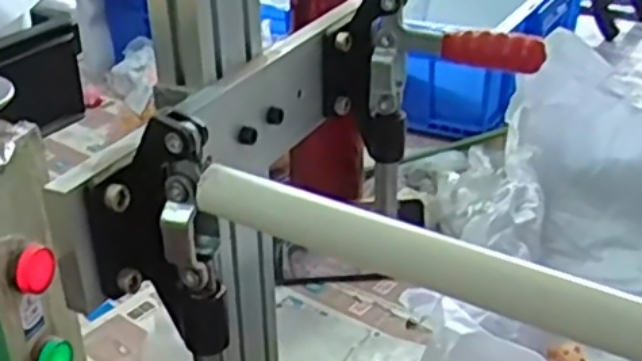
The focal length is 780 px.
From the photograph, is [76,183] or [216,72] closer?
[76,183]

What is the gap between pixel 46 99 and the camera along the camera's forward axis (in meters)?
0.82

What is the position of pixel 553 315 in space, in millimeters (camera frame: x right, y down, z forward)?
(76, 45, 268)

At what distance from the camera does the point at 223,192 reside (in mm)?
306

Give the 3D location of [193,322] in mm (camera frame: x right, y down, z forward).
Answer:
(-58, 64, 347)

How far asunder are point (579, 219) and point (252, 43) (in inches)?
17.27

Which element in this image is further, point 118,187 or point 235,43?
point 235,43

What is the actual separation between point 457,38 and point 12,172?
265mm

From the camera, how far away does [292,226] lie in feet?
0.98

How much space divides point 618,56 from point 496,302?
1079 millimetres

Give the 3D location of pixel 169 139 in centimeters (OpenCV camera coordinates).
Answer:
(-6.0, -1.6, 30.5)

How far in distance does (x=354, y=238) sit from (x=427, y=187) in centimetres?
58.9

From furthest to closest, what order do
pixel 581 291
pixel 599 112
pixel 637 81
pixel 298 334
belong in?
pixel 637 81 → pixel 599 112 → pixel 298 334 → pixel 581 291

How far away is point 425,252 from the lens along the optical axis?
282 millimetres

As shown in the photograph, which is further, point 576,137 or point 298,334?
point 576,137

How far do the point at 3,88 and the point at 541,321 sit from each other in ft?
1.00

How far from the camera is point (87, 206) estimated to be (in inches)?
12.21

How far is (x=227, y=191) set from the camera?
1.001ft

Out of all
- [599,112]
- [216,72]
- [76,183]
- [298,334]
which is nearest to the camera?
[76,183]

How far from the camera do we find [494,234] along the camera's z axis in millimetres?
610

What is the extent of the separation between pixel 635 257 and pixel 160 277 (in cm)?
52.2

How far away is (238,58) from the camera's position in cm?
42.4

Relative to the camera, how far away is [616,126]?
0.78m
